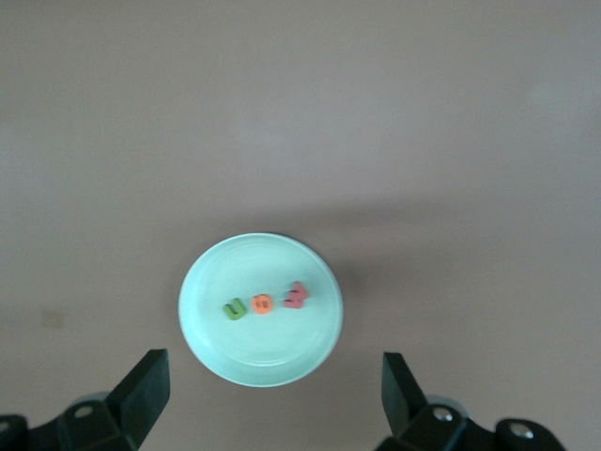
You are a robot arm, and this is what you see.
From the viewpoint of this photo, the spot at pixel (423, 140) is 43.0 cm away.
The spot at pixel (121, 208) has a depth from the camera of 45.3 cm.
In this image, the depth of the spot at pixel (581, 250) is roughly 44.4 cm.
From the viewpoint of this photo, the spot at pixel (306, 178) is 44.1 cm away.
The direct distance between the spot at pixel (343, 381) and the spot at pixel (423, 140) works out to 32.4 cm.
The camera sees the spot at pixel (330, 269) at a depth of 45.7 cm.
